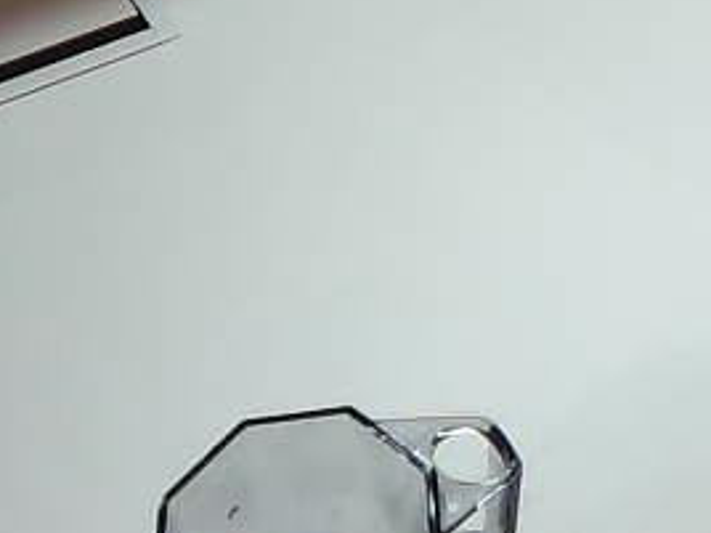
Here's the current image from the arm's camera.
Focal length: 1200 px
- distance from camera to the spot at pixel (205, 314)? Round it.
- about 21 inches
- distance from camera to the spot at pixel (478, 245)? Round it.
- about 21 inches
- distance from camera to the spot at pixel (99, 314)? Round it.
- about 21 inches
